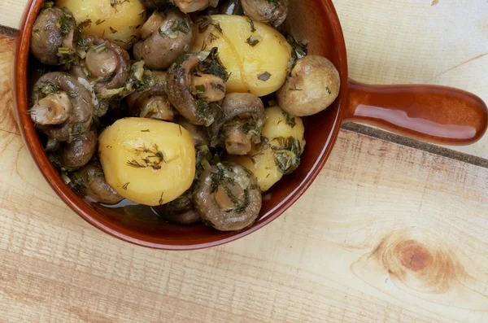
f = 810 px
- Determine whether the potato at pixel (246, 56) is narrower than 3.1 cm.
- No.
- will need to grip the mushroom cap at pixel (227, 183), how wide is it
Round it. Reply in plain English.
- Approximately 4 cm.
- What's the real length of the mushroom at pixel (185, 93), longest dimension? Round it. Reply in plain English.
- Approximately 4 cm.
